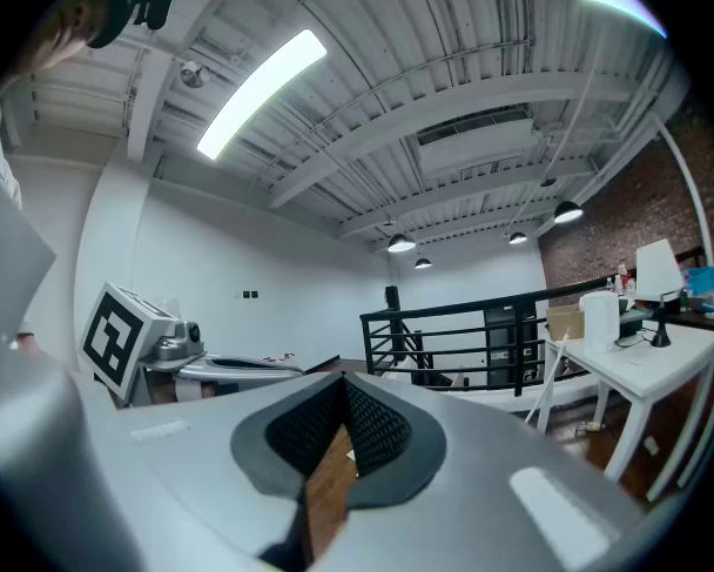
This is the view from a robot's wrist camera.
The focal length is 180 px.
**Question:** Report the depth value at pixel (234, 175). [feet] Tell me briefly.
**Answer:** Pixel (234, 175) appears at a camera distance of 6.1 feet.

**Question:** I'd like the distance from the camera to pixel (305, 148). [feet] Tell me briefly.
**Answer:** The distance from the camera to pixel (305, 148) is 5.9 feet.

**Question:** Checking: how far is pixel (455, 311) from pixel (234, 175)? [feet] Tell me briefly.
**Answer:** Going straight from pixel (455, 311) to pixel (234, 175) covers 10.1 feet.

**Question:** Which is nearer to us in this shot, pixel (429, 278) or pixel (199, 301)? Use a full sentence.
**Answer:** From the camera's viewpoint, the closer of pixel (429, 278) and pixel (199, 301) is pixel (199, 301).

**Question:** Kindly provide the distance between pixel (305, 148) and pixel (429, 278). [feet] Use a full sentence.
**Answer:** Measured in 3D, the distance from pixel (305, 148) to pixel (429, 278) is 19.0 feet.

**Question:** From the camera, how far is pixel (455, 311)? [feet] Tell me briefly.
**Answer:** The photo places pixel (455, 311) at a depth of 4.7 feet.

